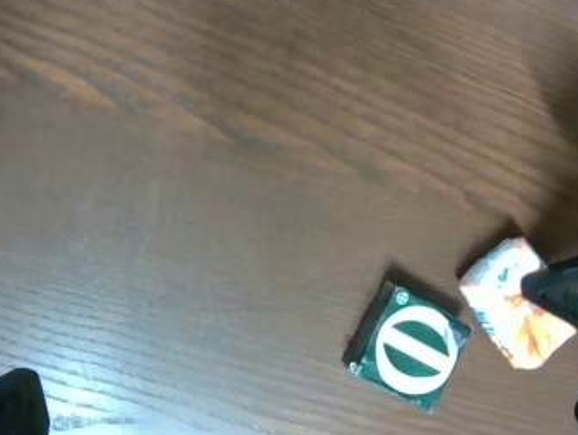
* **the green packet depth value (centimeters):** 35
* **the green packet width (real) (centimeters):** 7
